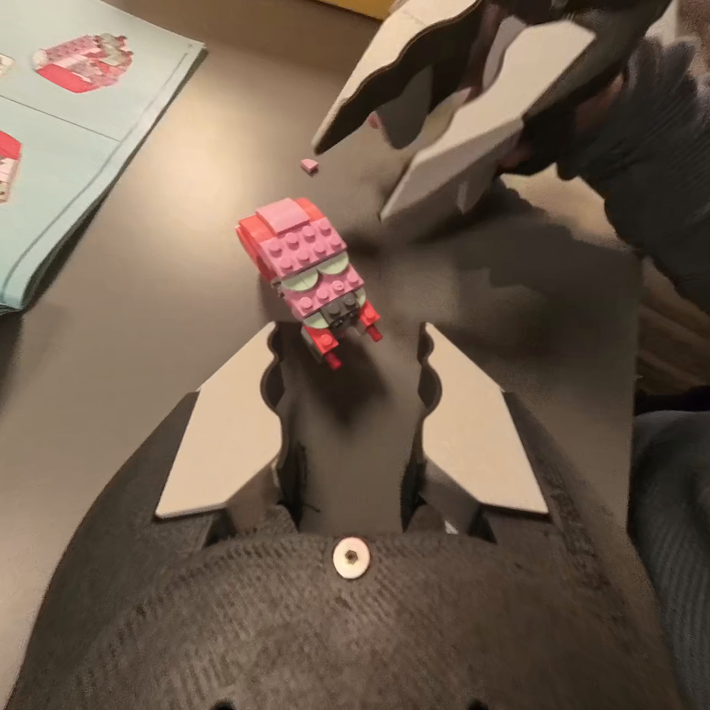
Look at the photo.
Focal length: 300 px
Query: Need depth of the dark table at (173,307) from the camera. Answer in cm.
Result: about 14.4 centimeters
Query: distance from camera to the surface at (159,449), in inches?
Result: about 2.9 inches
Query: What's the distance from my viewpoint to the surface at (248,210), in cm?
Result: about 16.9 centimeters
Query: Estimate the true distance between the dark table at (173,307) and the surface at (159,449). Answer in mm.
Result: about 93 millimeters
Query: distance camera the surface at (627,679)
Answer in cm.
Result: about 3.9 centimeters
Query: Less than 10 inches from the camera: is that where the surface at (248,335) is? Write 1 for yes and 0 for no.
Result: 1
